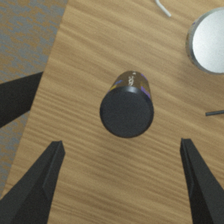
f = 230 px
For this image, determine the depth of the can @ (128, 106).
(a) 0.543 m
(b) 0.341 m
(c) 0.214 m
c
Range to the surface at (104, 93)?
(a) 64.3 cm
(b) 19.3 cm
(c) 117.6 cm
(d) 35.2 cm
d
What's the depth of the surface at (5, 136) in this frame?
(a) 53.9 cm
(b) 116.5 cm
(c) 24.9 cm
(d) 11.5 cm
b
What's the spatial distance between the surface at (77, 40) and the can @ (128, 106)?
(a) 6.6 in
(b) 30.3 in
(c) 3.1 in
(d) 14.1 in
a
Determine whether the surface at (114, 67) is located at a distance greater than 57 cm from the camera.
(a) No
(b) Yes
a
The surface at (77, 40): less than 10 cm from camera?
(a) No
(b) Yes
a
